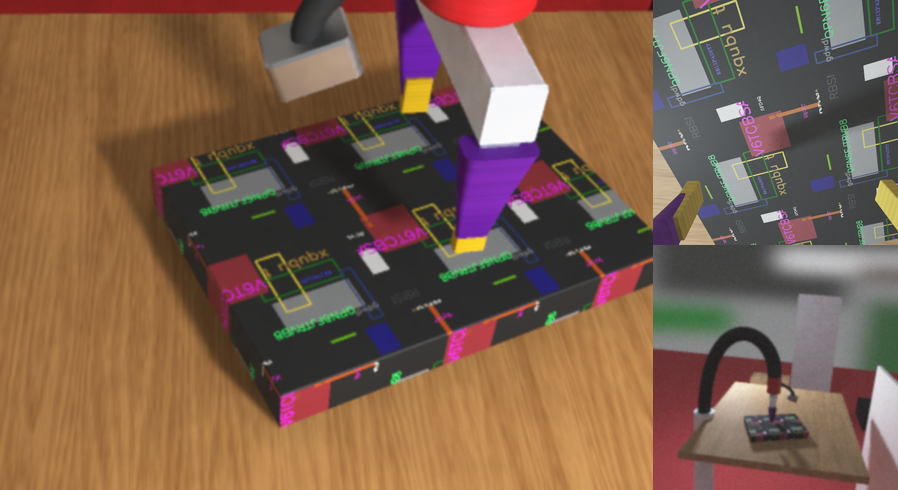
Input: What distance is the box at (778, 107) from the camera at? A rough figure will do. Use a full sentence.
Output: The picture puts the box at (778, 107) at a depth of 4 inches.
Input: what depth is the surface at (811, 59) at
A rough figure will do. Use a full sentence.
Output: The distance from the camera to the surface at (811, 59) is 4 inches.
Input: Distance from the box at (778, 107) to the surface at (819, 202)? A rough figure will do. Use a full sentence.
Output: The actual distance between the surface at (819, 202) and the box at (778, 107) is close to 3 inches.
